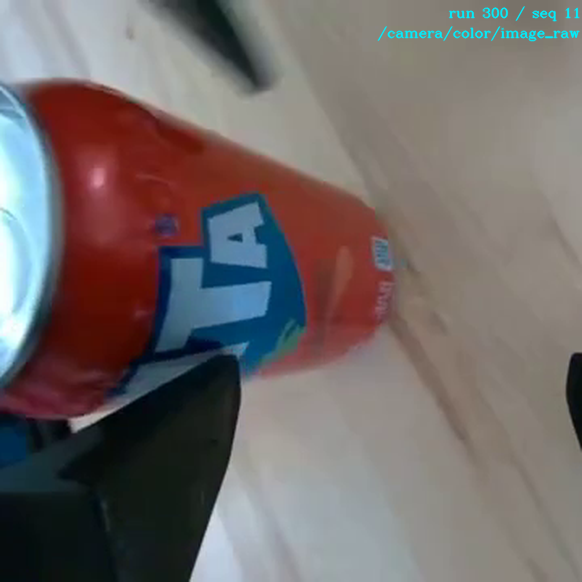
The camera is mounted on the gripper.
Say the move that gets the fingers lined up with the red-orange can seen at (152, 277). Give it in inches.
1.7 in left / 1.1 in up
